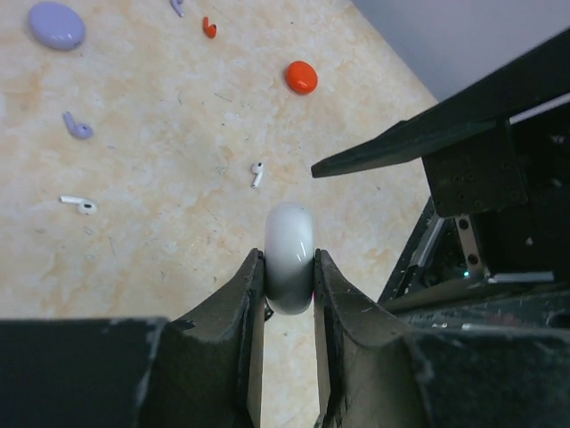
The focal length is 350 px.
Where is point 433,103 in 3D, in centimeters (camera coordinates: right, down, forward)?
(27.8, -21.4, 66.9)

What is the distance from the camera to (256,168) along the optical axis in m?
0.427

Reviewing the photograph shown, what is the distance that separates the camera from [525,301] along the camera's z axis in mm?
132

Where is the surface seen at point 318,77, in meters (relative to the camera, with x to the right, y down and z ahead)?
(0.045, -0.213, 0.538)

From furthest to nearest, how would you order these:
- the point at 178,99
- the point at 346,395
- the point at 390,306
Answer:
the point at 178,99 > the point at 390,306 > the point at 346,395

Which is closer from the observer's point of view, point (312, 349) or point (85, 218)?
point (85, 218)

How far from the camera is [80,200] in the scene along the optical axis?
0.329 meters

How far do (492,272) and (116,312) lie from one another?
1.007 feet

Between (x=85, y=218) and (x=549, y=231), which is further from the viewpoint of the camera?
(x=85, y=218)

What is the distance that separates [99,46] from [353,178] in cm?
35.7

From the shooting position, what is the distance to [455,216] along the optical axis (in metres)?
0.189

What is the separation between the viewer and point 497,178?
0.166 metres

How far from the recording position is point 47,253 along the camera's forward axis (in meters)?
0.308

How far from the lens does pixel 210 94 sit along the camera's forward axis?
1.434 ft

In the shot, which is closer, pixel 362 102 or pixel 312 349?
pixel 312 349

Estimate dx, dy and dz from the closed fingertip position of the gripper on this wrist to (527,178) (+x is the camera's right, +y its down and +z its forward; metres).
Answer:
(0.114, -0.036, 0.017)

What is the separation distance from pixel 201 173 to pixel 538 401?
1.297 ft

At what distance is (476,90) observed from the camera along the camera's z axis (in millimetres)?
140

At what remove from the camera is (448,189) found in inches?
7.43

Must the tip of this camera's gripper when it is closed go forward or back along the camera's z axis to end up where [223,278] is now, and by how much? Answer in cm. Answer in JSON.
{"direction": "forward", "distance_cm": 22.8}

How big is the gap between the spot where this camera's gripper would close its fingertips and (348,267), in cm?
32.5

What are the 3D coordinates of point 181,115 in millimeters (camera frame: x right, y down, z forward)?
(-128, -117, 409)

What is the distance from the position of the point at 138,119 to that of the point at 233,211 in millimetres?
146

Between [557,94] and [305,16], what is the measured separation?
1.721 feet

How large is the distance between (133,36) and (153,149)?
0.483 feet

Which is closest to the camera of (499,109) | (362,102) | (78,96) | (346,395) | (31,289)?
(346,395)

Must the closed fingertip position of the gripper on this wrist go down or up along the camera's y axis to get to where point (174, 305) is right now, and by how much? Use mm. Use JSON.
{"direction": "down", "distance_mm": 71}
